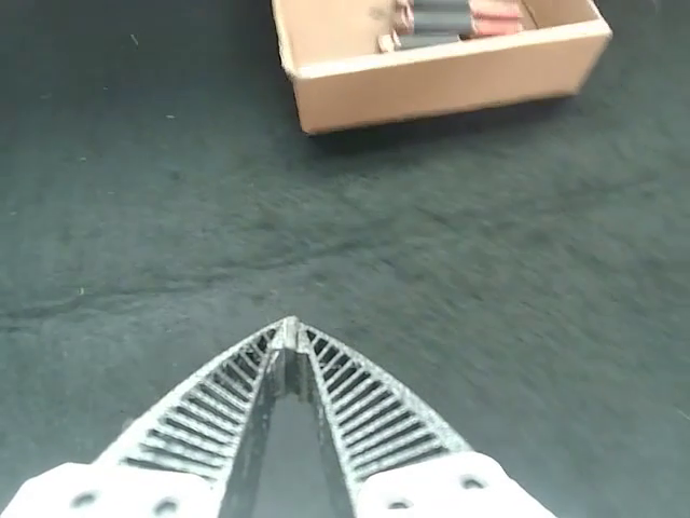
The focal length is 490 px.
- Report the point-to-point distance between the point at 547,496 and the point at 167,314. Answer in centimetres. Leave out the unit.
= 15.8
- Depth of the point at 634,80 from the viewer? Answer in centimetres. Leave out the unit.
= 25.3
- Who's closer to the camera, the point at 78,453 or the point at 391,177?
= point at 78,453
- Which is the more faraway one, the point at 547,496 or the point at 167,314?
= point at 167,314
